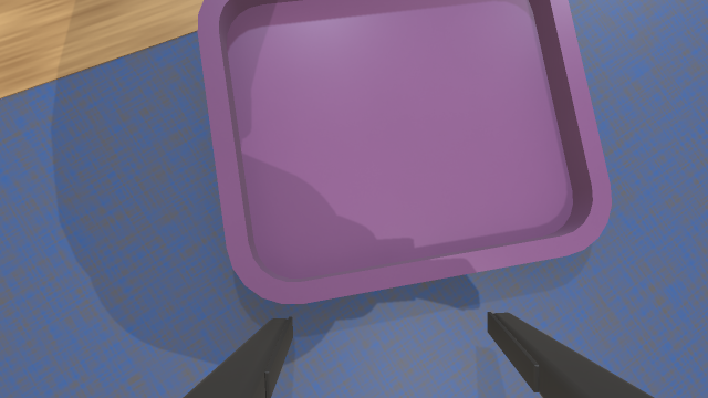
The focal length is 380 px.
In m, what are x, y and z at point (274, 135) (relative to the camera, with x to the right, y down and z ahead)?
(-0.031, -0.025, 0.148)

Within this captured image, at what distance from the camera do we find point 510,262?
13.8 centimetres

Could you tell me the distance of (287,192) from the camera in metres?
0.146

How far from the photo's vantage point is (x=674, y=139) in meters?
0.165

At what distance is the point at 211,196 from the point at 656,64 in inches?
7.78

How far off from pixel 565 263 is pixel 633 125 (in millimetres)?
68

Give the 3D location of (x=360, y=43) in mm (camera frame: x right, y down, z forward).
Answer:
(2, -63, 154)

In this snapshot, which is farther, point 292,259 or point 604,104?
point 604,104

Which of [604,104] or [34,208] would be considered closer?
[34,208]

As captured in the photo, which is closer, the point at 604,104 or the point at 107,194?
the point at 107,194

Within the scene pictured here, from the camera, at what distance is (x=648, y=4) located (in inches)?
6.74

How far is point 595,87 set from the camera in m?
0.165

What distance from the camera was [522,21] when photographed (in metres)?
0.161

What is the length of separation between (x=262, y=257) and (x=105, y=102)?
0.085 metres

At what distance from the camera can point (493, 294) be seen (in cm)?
15.2

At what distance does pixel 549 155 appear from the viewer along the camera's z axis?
0.156m

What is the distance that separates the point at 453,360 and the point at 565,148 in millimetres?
96

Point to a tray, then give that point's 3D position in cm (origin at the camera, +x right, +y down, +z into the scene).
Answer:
[397, 140], at (1.7, -2.3, 15.1)
